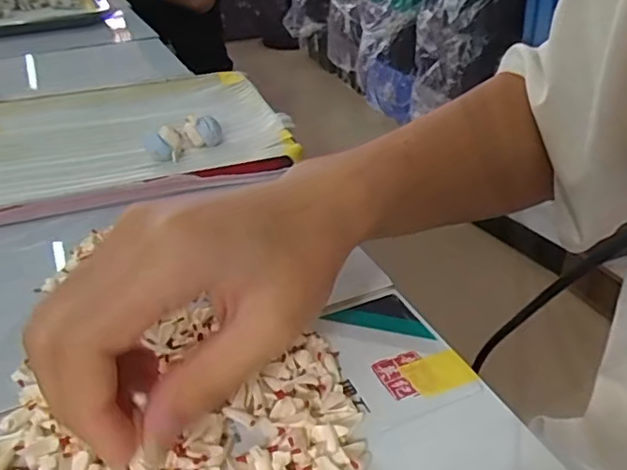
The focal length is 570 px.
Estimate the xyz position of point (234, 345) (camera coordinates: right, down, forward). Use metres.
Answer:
(-0.025, 0.035, 0.185)

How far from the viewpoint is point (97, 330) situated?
158 mm

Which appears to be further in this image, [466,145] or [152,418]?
[466,145]

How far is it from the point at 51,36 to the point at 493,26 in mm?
1628

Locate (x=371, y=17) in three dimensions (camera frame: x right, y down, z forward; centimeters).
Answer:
(27.0, -101.2, 266.7)

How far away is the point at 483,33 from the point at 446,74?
223mm

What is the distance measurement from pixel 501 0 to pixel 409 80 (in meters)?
0.74

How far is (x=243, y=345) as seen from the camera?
18.5 centimetres

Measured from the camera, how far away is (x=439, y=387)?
23.4cm

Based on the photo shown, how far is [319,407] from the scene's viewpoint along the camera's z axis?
0.22 meters

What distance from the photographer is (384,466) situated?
203 mm

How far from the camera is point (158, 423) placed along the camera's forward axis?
6.98 inches

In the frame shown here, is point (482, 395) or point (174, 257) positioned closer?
point (174, 257)

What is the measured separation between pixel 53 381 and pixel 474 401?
0.15 metres

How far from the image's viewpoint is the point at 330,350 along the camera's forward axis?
9.94 inches

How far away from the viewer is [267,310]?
0.18 metres

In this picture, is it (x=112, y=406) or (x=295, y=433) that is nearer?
(x=112, y=406)

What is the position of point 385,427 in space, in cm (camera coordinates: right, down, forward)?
(2.8, 7.4, 21.9)

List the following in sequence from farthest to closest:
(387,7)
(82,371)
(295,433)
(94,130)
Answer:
1. (387,7)
2. (94,130)
3. (295,433)
4. (82,371)

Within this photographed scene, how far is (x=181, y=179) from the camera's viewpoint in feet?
1.19

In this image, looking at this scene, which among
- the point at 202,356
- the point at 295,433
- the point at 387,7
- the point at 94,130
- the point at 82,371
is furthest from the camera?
the point at 387,7

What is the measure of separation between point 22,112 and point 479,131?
38.1cm

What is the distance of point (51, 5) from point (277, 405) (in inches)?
36.33
